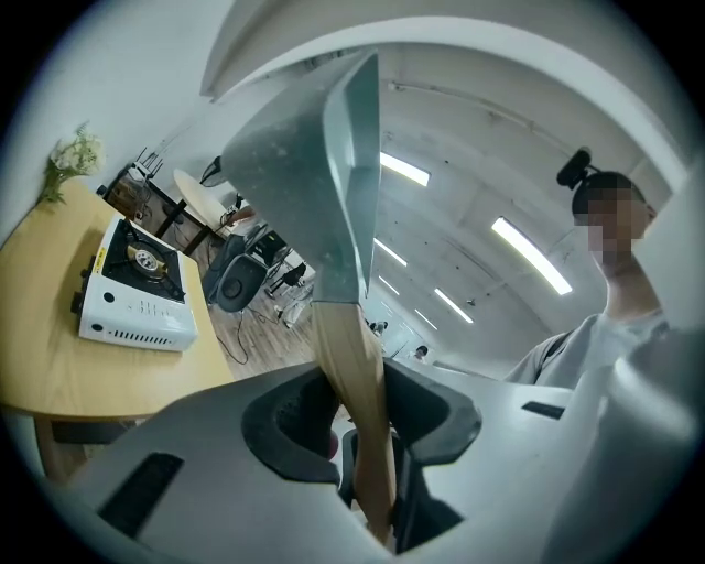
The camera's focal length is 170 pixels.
Prompt: Let me know whether the spot at (446, 148) is farther from the camera than 0.8 m.
Response: Yes

Prompt: How far from the camera would you say the spot at (223, 201) is?
Response: 2.34 m

Prompt: If you measured straight from the spot at (288, 337) to the spot at (446, 148) with a ruler, what would you get?
Response: 3.59 m

Prompt: In the actual world, the spot at (474, 175) is how far from the spot at (207, 253)?
Response: 4.04 m

Prompt: Where along the depth axis is the spot at (474, 175), counting from the camera?
Response: 1.73 m

Prompt: Which one is less deep in the scene, the spot at (252, 360) or the spot at (207, 253)?
Response: The spot at (252, 360)

